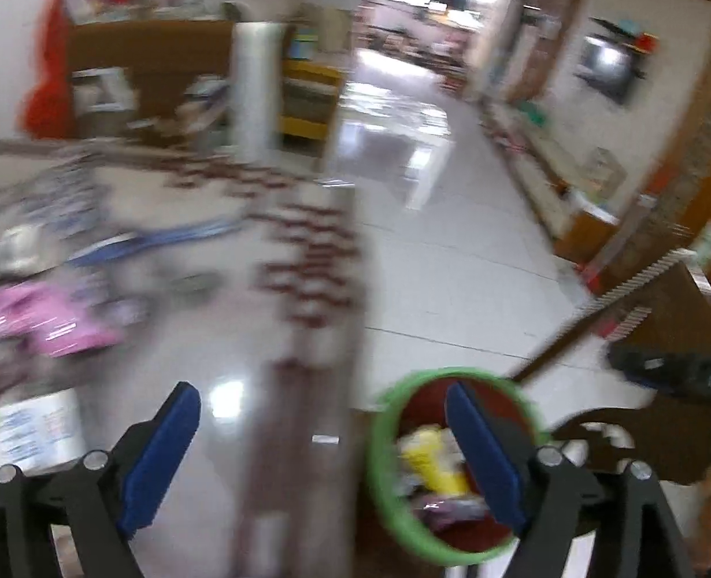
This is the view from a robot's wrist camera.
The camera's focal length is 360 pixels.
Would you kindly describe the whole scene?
This is a blurry indoor view with a cluttered patterned tabletop on the left and a round container holding a few items on the right. A shiny pale floor stretches into the background, with furniture along the sides. Two dark gripper fingers with blue pads are visible at the bottom.

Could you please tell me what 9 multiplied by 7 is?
9 multiplied by 7 is 63.

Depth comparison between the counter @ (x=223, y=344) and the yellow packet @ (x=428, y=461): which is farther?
The yellow packet is further.

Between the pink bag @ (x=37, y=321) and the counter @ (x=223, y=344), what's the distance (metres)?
I get 0.17 m.

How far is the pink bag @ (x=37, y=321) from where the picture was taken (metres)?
Looks like 0.20 m.

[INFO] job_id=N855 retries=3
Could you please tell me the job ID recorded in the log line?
The job ID is N855.

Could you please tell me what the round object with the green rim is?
A bin or bucket

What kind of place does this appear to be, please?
An indoor room

